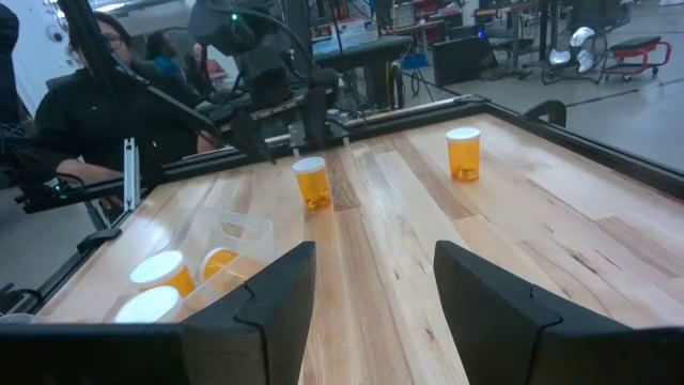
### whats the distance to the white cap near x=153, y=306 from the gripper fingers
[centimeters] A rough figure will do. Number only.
22

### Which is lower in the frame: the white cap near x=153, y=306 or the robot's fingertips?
the white cap near x=153, y=306

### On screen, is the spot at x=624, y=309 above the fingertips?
no

